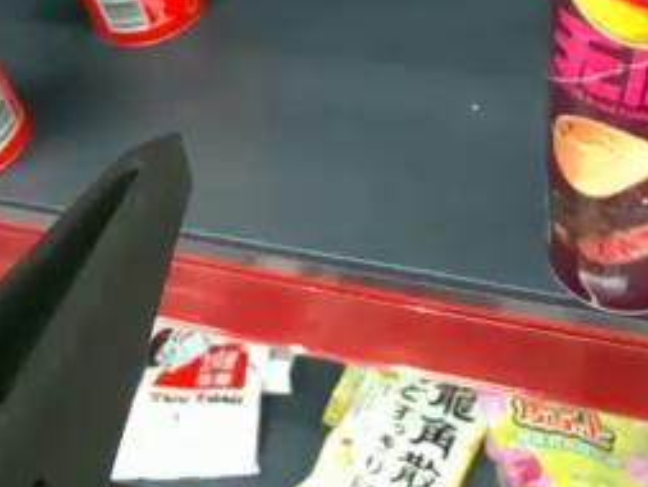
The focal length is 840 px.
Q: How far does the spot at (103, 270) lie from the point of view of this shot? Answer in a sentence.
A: I'd estimate 0.098 meters.
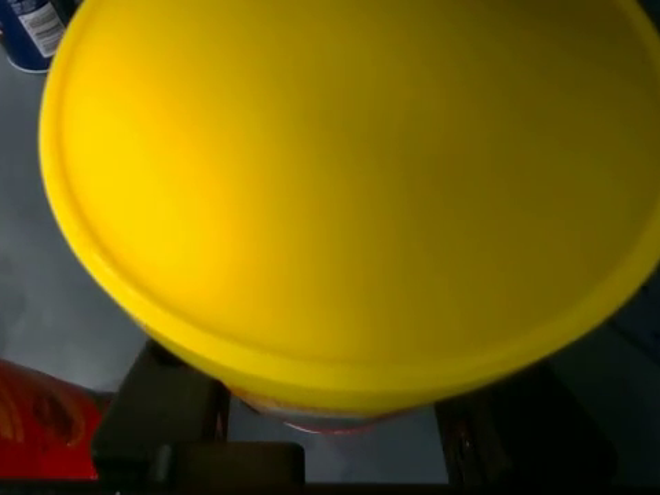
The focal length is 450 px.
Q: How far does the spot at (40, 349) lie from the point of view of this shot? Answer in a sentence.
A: I'd estimate 0.236 meters.
